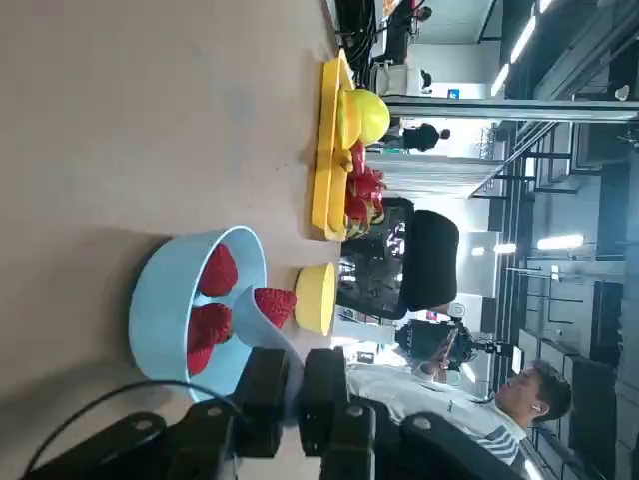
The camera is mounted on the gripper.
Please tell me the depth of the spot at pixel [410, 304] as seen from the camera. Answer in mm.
1553 millimetres
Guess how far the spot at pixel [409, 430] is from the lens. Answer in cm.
10.0 centimetres
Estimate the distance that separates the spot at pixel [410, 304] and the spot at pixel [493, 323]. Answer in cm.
603.3 centimetres
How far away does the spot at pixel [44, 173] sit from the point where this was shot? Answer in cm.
16.7 centimetres
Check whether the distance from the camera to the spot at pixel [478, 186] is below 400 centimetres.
no
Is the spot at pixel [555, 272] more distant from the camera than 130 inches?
yes
